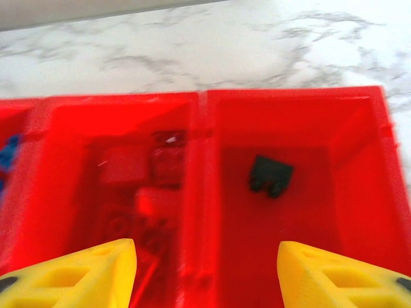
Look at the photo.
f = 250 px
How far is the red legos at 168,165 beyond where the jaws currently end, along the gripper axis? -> Approx. 0.116 meters
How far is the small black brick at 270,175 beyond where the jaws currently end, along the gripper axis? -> Approx. 0.106 meters
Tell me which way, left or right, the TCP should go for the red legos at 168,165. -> Left
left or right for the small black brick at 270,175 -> Right
